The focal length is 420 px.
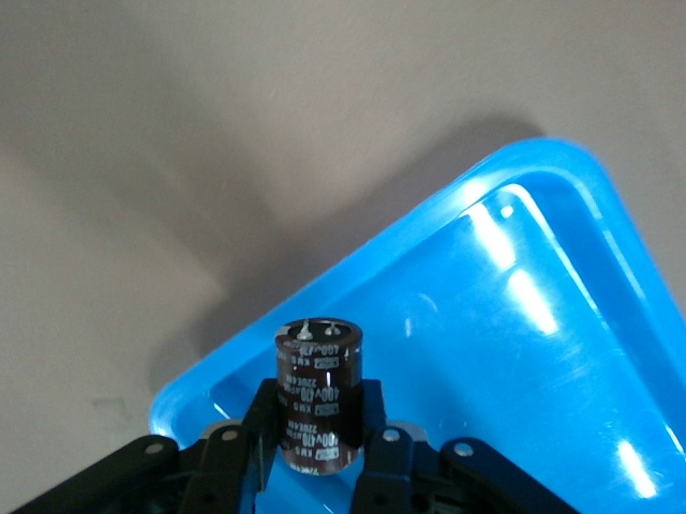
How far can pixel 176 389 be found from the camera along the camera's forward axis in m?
0.21

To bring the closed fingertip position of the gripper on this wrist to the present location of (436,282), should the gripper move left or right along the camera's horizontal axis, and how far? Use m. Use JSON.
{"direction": "right", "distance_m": 0.059}

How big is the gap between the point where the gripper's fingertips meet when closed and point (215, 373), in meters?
0.07

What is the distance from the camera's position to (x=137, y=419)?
0.848 feet

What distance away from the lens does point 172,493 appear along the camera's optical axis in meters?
0.10

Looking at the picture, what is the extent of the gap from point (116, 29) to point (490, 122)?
0.573ft

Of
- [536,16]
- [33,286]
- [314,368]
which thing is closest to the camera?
[314,368]

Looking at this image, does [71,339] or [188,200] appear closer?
[188,200]

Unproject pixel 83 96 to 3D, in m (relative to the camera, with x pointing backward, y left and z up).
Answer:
(-0.192, 0.123, 0.077)

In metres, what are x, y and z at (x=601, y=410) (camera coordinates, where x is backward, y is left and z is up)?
(-0.251, -0.155, -0.091)

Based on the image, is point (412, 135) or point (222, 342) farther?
point (222, 342)

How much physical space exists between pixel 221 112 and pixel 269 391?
0.423ft

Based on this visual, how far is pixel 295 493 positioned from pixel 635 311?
224mm

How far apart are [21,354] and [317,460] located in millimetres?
212

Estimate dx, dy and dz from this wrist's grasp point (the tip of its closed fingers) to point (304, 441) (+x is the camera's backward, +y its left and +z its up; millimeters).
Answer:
(34, 3, 5)

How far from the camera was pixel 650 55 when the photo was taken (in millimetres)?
186

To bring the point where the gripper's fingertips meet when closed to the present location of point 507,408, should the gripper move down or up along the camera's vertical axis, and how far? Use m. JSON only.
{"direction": "down", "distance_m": 0.027}

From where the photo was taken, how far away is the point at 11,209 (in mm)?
210

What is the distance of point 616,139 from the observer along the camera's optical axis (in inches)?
7.86

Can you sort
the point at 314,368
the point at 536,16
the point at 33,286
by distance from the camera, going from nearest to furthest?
the point at 314,368
the point at 536,16
the point at 33,286

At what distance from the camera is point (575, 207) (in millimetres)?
188

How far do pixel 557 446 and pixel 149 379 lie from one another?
0.841 ft

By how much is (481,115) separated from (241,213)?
0.416ft

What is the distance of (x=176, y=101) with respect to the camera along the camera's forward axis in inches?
7.58

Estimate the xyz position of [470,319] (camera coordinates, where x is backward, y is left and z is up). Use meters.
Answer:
(-0.229, -0.068, -0.032)

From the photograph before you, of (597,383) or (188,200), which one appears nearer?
(188,200)

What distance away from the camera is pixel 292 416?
0.13 m
